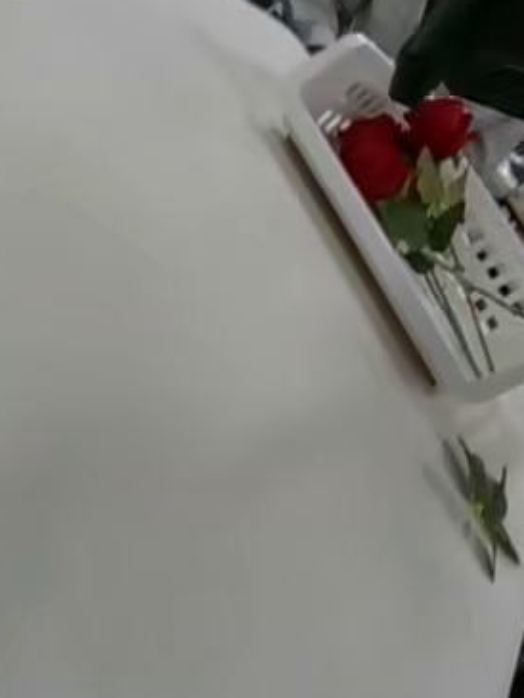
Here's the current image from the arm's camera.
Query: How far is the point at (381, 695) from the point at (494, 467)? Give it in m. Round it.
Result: 0.38 m
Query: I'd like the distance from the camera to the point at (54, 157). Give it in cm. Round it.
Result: That's 39 cm.
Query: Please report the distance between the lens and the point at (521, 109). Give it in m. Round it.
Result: Roughly 0.29 m.
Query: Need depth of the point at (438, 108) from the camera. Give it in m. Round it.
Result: About 0.76 m.
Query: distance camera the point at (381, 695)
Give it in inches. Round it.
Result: The depth is 15 in.
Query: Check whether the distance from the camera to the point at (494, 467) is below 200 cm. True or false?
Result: true
